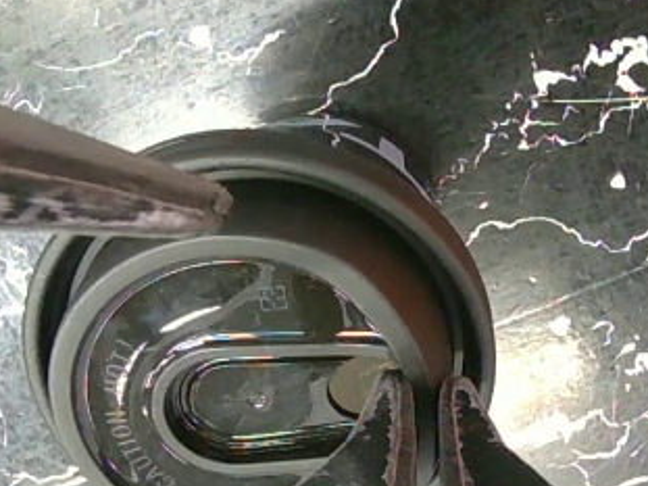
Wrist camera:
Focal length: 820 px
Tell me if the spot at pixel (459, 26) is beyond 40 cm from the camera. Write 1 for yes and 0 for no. 0
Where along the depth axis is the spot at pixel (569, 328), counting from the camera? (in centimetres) 24.9
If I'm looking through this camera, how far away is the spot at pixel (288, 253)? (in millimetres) 132
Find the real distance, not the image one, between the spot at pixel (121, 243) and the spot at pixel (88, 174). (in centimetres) 5.6
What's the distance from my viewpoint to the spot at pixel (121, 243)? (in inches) 5.5
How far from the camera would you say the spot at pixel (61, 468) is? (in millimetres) 295
